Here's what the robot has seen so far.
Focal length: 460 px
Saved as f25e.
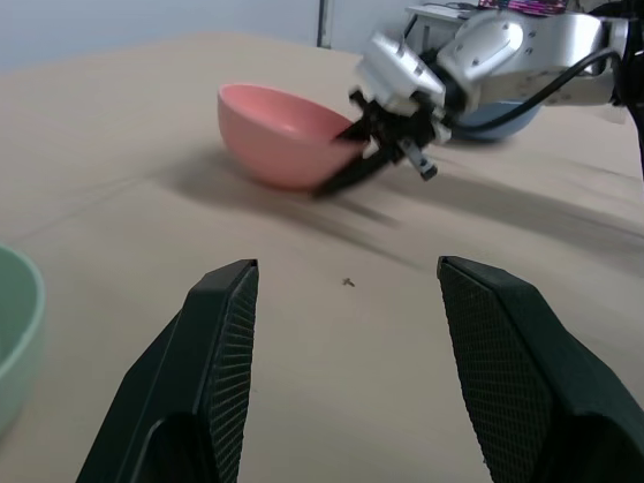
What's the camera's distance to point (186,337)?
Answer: Depth: 0.067 metres.
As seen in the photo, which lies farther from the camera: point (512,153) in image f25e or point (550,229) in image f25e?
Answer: The more distant is point (512,153) in image f25e.
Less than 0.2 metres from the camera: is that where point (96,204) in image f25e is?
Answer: No
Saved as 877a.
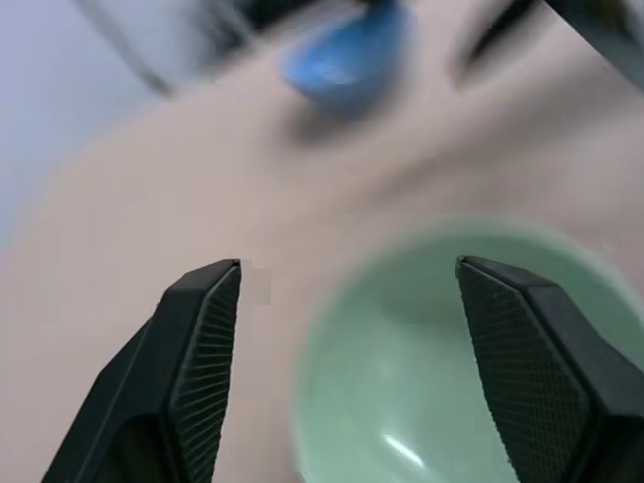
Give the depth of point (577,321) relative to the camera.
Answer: About 0.070 metres.
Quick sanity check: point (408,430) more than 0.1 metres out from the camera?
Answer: Yes
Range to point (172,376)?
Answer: It's 0.061 metres away.
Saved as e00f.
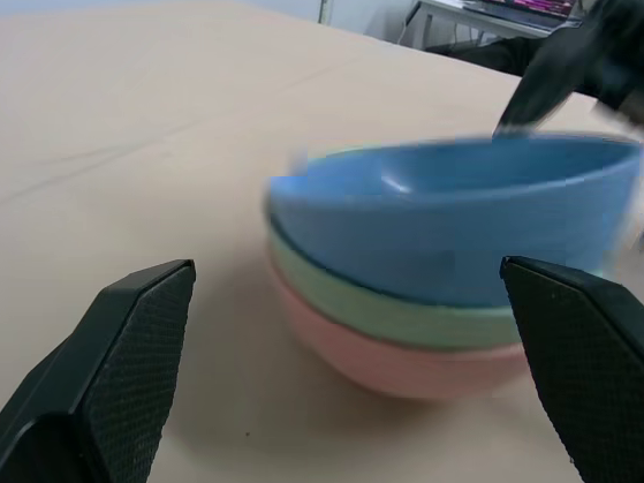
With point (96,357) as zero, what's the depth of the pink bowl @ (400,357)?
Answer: 0.089 metres.
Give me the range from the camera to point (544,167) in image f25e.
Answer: 0.488 metres from the camera.
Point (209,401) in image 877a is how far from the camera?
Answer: About 0.072 metres.
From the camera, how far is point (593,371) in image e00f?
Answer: Approximately 0.071 metres.
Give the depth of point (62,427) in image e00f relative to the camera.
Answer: I'd say 0.055 metres.
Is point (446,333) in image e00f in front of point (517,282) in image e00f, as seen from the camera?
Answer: No
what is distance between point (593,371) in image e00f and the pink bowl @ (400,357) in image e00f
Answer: That's roughly 0.082 metres.
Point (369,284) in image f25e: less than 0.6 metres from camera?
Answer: Yes
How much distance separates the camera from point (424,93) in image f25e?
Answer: About 0.319 metres.
